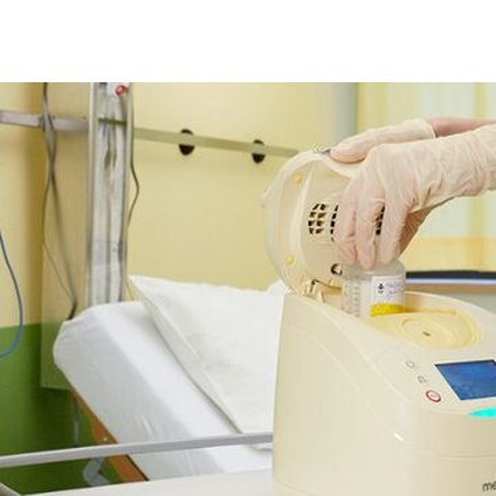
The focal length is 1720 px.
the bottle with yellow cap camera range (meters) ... 1.51
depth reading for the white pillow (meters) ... 2.70
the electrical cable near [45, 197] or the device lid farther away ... electrical cable
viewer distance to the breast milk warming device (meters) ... 1.41
